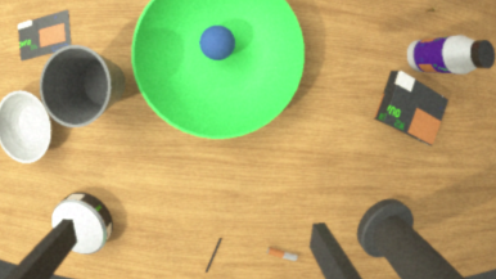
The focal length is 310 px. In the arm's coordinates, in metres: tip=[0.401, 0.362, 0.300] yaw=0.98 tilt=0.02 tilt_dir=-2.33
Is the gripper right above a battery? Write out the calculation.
Battery: pixel (282, 253)
Going straight down, the gripper lands at: (211, 130)
Offset right in the picture ~ 0.096 m
Offset up in the picture ~ -0.176 m
Picture right, in the arm's axes = (cos(yaw), sin(yaw)) = (cos(0.98), sin(0.98)) = (0.557, 0.830)
Picture up, in the arm's axes = (-sin(yaw), cos(yaw)) = (-0.830, 0.557)
Move = offset right * picture right + offset up * picture up = 0.096 * (0.557, 0.830) + (-0.176) * (-0.830, 0.557) = (0.200, -0.018) m
Target = tip + move = (0.401, 0.362) + (0.200, -0.018) = (0.601, 0.344) m
Length of the move = sqrt(0.200**2 + (-0.018)**2) = 0.201 m
Lined up (within 0.02 m)? 0.201 >= 0.02, so no
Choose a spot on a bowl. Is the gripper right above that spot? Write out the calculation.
Bowl: pixel (231, 81)
Going straight down, the gripper lands at: (211, 130)
Offset right in the picture ~ 0.023 m
Offset up in the picture ~ 0.053 m
Picture right, in the arm's axes = (cos(yaw), sin(yaw)) = (cos(0.98), sin(0.98)) = (0.557, 0.830)
Picture up, in the arm's axes = (-sin(yaw), cos(yaw)) = (-0.830, 0.557)
Move = offset right * picture right + offset up * picture up = 0.023 * (0.557, 0.830) + 0.053 * (-0.830, 0.557) = (-0.031, 0.049) m
Target = tip + move = (0.401, 0.362) + (-0.031, 0.049) = (0.370, 0.411) m
Length of the move = sqrt((-0.031)**2 + 0.049**2) = 0.058 m
Lined up (within 0.02 m)? 0.058 >= 0.02, so no
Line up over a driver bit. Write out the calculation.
Driver bit: pixel (213, 255)
Going straight down, the gripper lands at: (211, 130)
Offset right in the picture ~ 0.002 m
Offset up in the picture ~ -0.181 m
Picture right, in the arm's axes = (cos(yaw), sin(yaw)) = (cos(0.98), sin(0.98)) = (0.557, 0.830)
Picture up, in the arm's axes = (-sin(yaw), cos(yaw)) = (-0.830, 0.557)
Move = offset right * picture right + offset up * picture up = 0.002 * (0.557, 0.830) + (-0.181) * (-0.830, 0.557) = (0.151, -0.099) m
Target = tip + move = (0.401, 0.362) + (0.151, -0.099) = (0.552, 0.263) m
Length of the move = sqrt(0.151**2 + (-0.099)**2) = 0.181 m
Lined up before the move (within 0.02 m)? 0.181 >= 0.02, so no
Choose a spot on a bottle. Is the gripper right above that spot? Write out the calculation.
Bottle: pixel (450, 54)
Going straight down, the gripper lands at: (211, 130)
Offset right in the picture ~ 0.261 m
Offset up in the picture ~ 0.098 m
Picture right, in the arm's axes = (cos(yaw), sin(yaw)) = (cos(0.98), sin(0.98)) = (0.557, 0.830)
Picture up, in the arm's axes = (-sin(yaw), cos(yaw)) = (-0.830, 0.557)
Move = offset right * picture right + offset up * picture up = 0.261 * (0.557, 0.830) + 0.098 * (-0.830, 0.557) = (0.064, 0.271) m
Target = tip + move = (0.401, 0.362) + (0.064, 0.271) = (0.465, 0.633) m
Length of the move = sqrt(0.064**2 + 0.271**2) = 0.278 m
Lined up (within 0.02 m)? 0.278 >= 0.02, so no
